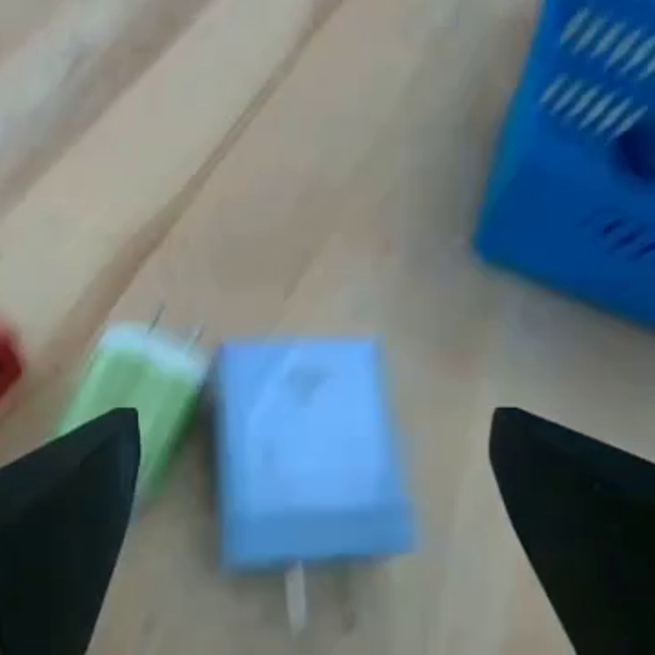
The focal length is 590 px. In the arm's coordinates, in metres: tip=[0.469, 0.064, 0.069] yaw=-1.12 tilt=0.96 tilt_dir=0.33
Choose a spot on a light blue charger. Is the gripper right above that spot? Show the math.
Light blue charger: pixel (308, 446)
Spot straight below the gripper: (278, 488)
Offset right in the image ~ 0.007 m
Offset up in the image ~ 0.011 m
Image right, in the arm's axes = (cos(yaw), sin(yaw)) = (cos(-1.12), sin(-1.12)) = (0.436, -0.900)
Image up, in the arm's axes = (-sin(yaw), cos(yaw)) = (0.900, 0.436)
Move = offset right * image right + offset up * image up = 0.007 * (0.436, -0.900) + 0.011 * (0.900, 0.436) = (0.013, -0.002) m
Goal = tip + move = (0.469, 0.064) + (0.013, -0.002) = (0.482, 0.062) m
Length of the move = sqrt(0.013**2 + (-0.002)**2) = 0.013 m
Lined up (within 0.02 m)? 0.013 < 0.02, so yes
